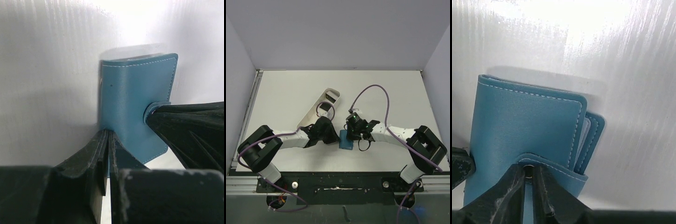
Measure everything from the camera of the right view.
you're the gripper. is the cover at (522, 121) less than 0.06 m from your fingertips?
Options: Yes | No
Yes
